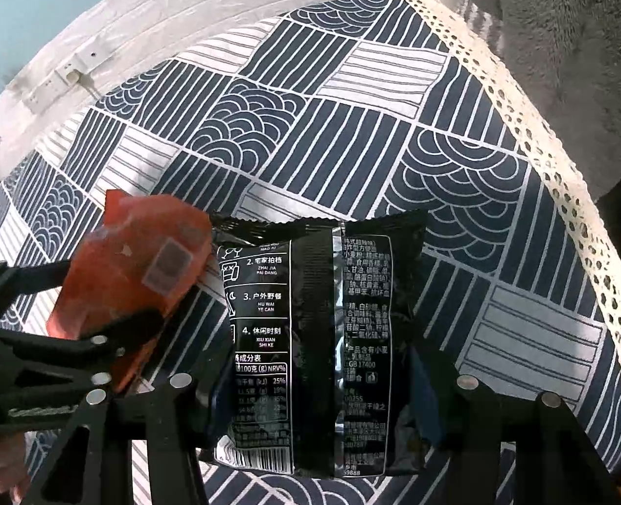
Distance from camera: which is greater, the spot at (416, 382) or the spot at (466, 282)?
(A) the spot at (466, 282) (B) the spot at (416, 382)
(A) the spot at (466, 282)
Is the separation between the spot at (130, 276) and the camera under 200 mm?
(A) No (B) Yes
(B) Yes
Say the depth of the spot at (229, 387).
(A) 85 mm (B) 11 mm (C) 43 mm (D) 22 mm
(A) 85 mm
In this picture, how far from the camera is the spot at (362, 100)?
(A) 85 mm (B) 178 mm
(B) 178 mm
Please tell me the depth of the spot at (157, 340) as seen from the camera.
(A) 47 mm (B) 293 mm (C) 86 mm (D) 159 mm
(D) 159 mm
Camera distance of the spot at (190, 372)?
(A) 83 mm (B) 47 mm
(A) 83 mm
